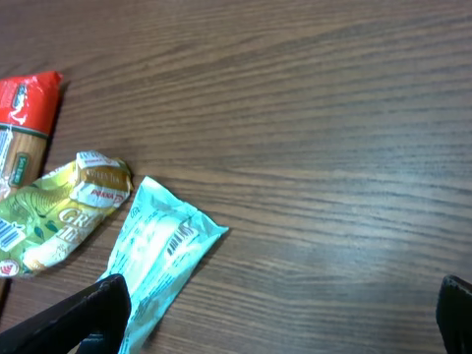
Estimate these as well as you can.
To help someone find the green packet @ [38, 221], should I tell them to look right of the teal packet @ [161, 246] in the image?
no
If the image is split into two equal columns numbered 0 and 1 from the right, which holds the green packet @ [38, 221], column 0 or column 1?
column 1
